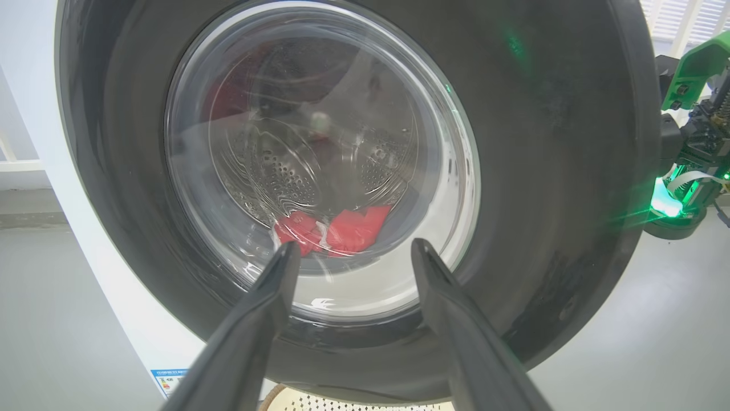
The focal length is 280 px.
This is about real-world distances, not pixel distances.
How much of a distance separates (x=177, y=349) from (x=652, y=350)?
1.085m

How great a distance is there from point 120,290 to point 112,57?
30.2 centimetres

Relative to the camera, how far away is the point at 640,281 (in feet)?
3.030

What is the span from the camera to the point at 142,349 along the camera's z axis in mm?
426

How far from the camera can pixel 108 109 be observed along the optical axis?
0.244 m

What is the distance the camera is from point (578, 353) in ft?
2.234

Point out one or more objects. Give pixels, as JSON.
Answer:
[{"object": "glass", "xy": [336, 228]}]

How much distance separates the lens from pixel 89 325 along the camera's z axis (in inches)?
28.13

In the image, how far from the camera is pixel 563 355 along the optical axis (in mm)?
673

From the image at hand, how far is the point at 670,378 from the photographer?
0.610 meters

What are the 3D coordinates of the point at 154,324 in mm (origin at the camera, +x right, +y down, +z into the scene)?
(-317, 154, 404)

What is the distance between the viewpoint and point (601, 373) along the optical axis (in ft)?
2.069

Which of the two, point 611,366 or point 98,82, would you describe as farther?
point 611,366

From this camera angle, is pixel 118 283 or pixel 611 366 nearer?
pixel 118 283

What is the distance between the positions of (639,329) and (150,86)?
117.4cm

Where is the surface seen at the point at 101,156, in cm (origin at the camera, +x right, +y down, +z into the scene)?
(-25.5, -6.3, 25.5)

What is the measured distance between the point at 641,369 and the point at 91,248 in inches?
43.69
